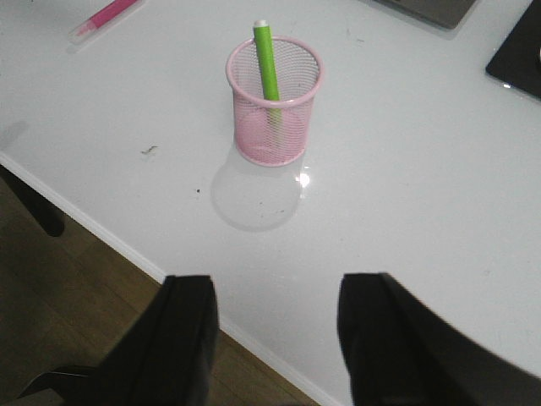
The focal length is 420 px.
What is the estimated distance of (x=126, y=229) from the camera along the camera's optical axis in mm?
400

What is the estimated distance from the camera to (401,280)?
0.385m

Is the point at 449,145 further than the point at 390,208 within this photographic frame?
Yes

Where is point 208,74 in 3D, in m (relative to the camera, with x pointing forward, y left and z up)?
(0.510, 0.073, 0.146)

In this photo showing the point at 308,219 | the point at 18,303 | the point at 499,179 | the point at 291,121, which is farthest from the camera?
the point at 18,303

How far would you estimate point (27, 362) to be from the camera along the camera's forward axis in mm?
1040

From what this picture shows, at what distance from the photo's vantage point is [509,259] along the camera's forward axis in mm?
400

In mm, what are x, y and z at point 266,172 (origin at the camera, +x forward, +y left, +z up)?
(439, 1, 21)

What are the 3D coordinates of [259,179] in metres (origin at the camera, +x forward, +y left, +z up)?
(0.435, 0.008, 0.014)

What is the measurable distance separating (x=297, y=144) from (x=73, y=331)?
3.069ft

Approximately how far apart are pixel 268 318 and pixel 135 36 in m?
0.394

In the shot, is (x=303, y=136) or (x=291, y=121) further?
(x=303, y=136)

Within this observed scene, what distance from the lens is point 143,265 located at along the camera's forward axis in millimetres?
383

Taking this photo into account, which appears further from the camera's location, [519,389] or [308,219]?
[308,219]

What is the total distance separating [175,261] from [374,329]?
12.51 inches

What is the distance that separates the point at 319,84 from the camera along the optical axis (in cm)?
36.8

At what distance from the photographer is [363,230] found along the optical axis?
16.13 inches

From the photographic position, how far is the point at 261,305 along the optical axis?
0.368m

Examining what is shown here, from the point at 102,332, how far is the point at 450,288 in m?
0.955

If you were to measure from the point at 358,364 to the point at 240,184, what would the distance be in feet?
1.139

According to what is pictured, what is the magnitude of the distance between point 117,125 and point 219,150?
0.386 ft

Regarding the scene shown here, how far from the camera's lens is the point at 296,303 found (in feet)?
1.215

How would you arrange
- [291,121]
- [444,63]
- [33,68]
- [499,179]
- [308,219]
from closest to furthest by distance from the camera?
[291,121] < [308,219] < [499,179] < [33,68] < [444,63]
